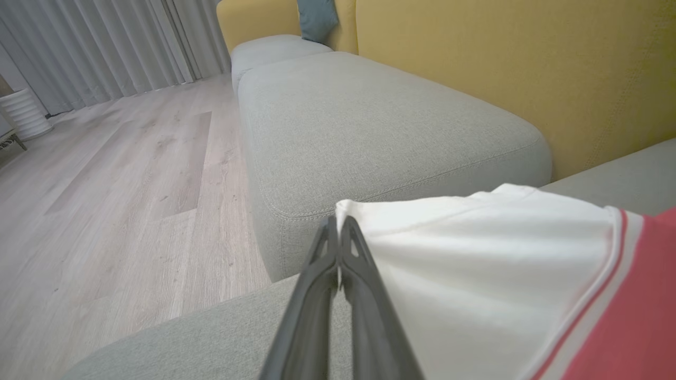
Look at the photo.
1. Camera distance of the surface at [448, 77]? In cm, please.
That's 72.2 cm.
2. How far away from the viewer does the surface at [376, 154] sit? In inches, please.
16.8 in from the camera.
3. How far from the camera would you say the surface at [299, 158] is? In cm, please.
Its depth is about 45.0 cm.
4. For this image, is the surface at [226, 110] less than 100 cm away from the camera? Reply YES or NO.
NO
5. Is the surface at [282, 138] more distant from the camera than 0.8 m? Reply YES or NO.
NO
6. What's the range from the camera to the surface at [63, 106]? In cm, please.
Roughly 259.3 cm from the viewpoint.
